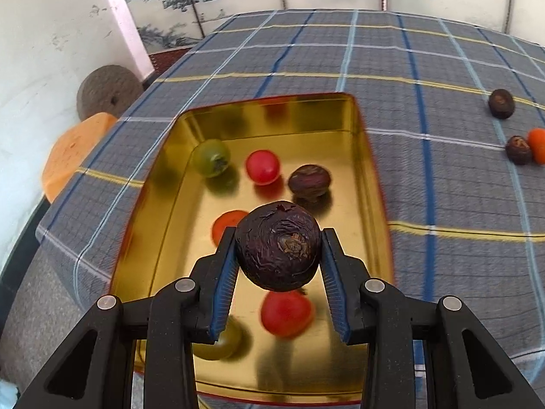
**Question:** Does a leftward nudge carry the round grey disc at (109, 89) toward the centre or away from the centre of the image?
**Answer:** Away from the centre.

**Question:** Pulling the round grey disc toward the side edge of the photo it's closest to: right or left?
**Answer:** Left.

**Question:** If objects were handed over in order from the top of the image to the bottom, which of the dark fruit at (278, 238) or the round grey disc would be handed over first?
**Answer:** The round grey disc.

